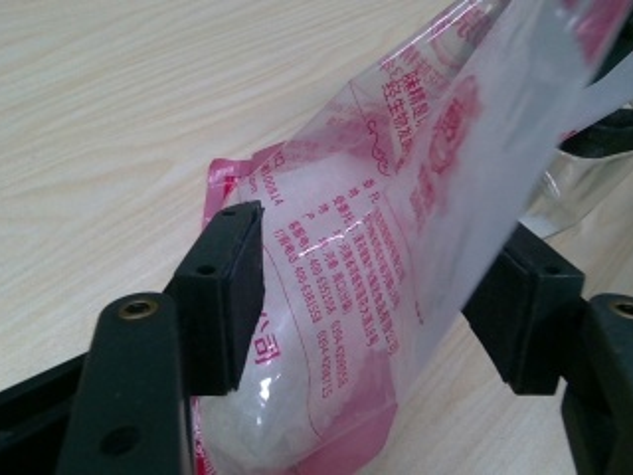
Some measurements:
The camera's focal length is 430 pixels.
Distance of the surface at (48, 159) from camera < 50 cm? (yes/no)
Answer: Yes.
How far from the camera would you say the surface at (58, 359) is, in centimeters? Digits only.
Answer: 15.6
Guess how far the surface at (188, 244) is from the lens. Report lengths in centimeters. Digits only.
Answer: 19.1
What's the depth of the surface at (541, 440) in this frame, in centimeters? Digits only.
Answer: 16.5
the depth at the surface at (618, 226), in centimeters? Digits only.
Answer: 23.8
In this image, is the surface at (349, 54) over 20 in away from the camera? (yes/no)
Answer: No.
